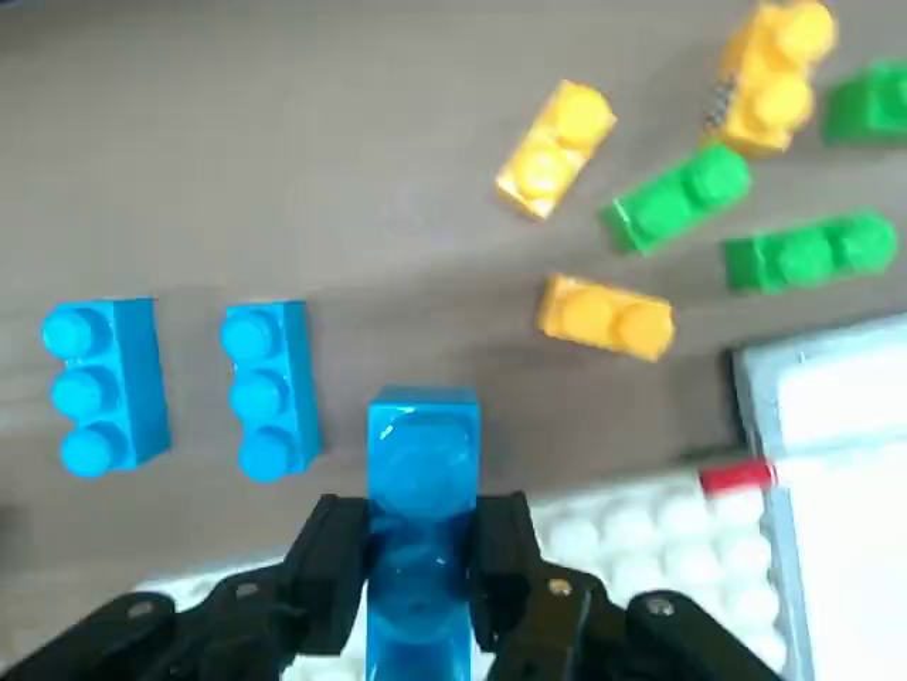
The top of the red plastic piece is 1.8 inches above the tabletop.
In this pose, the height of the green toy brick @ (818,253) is 2.2 inches.
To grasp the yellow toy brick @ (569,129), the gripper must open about 1.3 inches.
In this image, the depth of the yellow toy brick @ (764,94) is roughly 10.2 inches.
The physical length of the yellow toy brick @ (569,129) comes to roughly 2.5 inches.
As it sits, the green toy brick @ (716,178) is 2.2 inches tall.
